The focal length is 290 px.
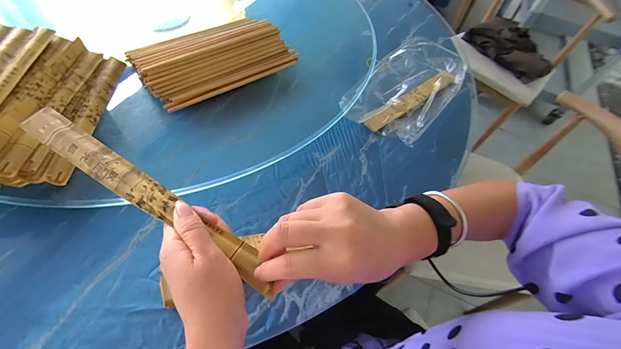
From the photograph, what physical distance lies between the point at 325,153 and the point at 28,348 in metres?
0.449

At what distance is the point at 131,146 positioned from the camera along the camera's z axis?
1.475 feet

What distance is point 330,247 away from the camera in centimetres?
21.2

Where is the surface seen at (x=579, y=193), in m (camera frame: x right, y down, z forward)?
(1.311, 0.092, 1.434)

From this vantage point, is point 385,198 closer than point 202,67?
Yes

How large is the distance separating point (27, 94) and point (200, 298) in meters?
0.426

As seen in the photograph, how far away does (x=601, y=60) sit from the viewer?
184.8 centimetres

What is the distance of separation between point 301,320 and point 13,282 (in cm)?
35.5

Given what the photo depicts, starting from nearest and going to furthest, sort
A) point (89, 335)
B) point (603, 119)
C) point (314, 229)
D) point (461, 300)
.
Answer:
point (314, 229) → point (89, 335) → point (603, 119) → point (461, 300)

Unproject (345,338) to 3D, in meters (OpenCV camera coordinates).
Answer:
(0.073, 0.346, 0.621)

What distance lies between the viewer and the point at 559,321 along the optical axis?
0.753ft

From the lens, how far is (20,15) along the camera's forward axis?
4.341 ft

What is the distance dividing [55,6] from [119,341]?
168.8 centimetres

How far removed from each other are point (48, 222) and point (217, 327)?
35.3 cm

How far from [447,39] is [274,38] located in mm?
454

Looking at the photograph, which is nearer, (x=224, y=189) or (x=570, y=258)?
(x=570, y=258)

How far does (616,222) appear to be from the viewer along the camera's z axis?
0.277 meters

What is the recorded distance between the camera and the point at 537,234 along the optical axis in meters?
0.315

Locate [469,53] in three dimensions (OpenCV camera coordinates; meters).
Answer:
(0.685, -0.521, 1.273)

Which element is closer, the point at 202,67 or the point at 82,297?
the point at 82,297

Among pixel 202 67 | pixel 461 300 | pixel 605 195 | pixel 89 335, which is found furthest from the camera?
pixel 605 195

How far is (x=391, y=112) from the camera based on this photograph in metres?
0.568

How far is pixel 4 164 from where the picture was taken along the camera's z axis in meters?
0.364
